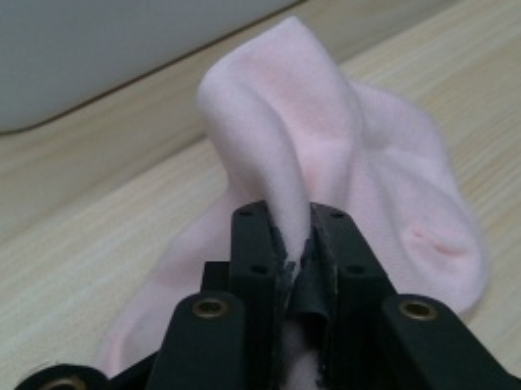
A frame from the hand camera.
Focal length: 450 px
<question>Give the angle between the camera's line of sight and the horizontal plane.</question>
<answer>approx. 57°</answer>
